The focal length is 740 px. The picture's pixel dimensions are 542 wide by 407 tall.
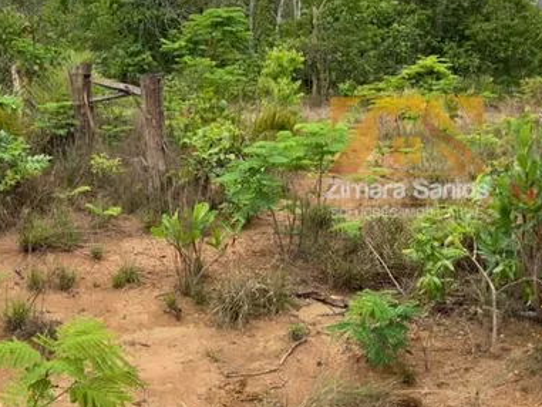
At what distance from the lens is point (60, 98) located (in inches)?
264

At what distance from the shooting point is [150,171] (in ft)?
17.4

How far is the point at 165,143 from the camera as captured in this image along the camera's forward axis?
5.64 m

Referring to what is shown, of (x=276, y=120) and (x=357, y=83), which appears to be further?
(x=357, y=83)

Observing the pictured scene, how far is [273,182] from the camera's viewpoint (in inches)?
164

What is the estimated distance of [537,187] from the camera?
10.3ft

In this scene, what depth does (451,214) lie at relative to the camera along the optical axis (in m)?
3.45

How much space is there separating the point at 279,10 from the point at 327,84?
11.7 feet

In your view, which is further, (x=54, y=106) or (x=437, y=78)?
(x=437, y=78)

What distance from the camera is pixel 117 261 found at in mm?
4508

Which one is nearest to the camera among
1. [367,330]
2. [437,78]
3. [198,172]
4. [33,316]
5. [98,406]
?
[98,406]

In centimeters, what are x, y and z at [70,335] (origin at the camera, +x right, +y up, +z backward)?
(-53, -35, -218)

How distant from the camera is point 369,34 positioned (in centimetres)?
1091

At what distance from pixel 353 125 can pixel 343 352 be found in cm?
284

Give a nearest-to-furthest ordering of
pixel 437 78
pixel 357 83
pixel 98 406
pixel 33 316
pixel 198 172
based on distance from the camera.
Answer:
pixel 98 406 < pixel 33 316 < pixel 198 172 < pixel 437 78 < pixel 357 83

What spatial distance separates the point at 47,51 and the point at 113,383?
671cm

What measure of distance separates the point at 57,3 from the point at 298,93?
836 cm

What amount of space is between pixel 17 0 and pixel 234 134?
12.8m

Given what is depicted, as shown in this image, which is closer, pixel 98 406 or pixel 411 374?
pixel 98 406

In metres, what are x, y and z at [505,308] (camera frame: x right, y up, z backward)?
(1.13, -0.51, -3.48)

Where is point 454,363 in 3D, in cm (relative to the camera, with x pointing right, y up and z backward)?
(81, -71, -324)

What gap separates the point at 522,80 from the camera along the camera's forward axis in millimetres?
11752

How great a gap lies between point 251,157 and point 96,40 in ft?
26.1
